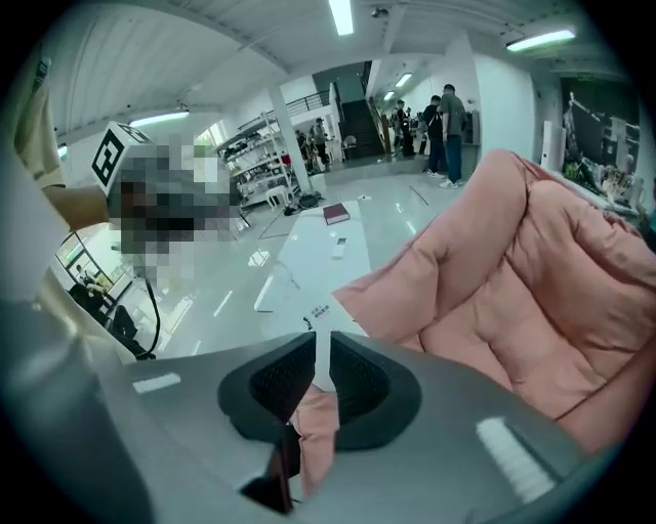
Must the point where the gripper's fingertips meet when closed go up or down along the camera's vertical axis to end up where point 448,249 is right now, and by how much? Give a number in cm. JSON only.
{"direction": "up", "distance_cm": 7.0}

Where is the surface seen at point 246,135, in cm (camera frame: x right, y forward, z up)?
(-180.5, 281.7, 281.2)

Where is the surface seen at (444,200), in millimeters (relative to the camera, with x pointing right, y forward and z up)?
(1601, 1719, 770)

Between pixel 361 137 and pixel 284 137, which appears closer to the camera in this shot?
pixel 284 137

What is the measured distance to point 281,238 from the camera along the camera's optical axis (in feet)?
6.757

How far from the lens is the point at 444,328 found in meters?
0.307

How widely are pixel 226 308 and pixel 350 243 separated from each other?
138.4cm

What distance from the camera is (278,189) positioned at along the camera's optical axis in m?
2.983

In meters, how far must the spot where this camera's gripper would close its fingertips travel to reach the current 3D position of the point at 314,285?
0.555

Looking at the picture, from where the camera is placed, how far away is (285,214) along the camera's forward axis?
266.4 centimetres

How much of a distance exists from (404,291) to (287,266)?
24.48 inches

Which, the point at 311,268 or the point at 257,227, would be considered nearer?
the point at 311,268

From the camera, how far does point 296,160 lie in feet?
10.519

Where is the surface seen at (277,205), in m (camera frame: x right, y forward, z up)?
(-1.045, 3.239, 1.146)

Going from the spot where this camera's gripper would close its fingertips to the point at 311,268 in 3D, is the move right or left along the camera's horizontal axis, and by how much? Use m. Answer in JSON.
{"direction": "left", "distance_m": 0.059}

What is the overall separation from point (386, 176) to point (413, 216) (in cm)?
192.5

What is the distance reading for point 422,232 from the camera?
31.9 cm

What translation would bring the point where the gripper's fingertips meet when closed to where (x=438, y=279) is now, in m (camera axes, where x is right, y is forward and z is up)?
(0.260, 0.195, 0.002)

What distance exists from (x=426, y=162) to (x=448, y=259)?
11.977ft

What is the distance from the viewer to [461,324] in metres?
0.275

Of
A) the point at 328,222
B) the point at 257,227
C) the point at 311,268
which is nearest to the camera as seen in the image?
the point at 311,268

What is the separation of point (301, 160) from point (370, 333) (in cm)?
382.3

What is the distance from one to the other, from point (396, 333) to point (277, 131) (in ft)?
13.582

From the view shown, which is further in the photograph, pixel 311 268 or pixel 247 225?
pixel 247 225

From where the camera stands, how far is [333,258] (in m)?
0.743

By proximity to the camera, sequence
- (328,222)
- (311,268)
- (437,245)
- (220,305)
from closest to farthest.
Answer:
1. (437,245)
2. (311,268)
3. (328,222)
4. (220,305)

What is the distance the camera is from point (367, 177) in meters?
3.191
